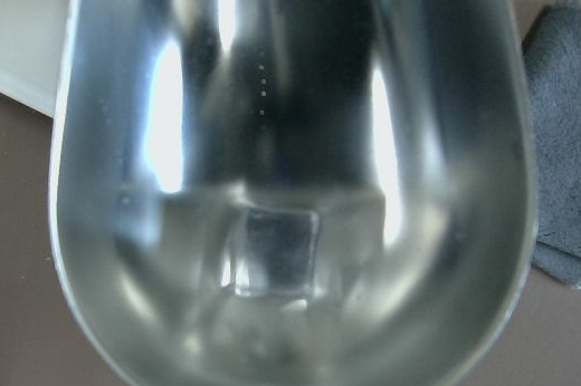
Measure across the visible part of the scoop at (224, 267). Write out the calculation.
True size ≈ 15.0 cm
Opposite edges: (57, 267), (526, 267)
Size in the image = 526 - 57 = 469 px
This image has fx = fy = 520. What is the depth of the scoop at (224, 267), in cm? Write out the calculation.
Distance = focal length * true size / size in the image = 520 * 15.0 / 469 = 16.6 cm
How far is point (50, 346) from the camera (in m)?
0.333
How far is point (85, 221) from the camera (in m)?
0.158
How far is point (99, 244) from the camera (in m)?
0.158
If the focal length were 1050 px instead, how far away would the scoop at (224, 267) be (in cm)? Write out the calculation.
Distance = focal length * true size / size in the image = 1050 * 15.0 / 469 = 33.6 cm
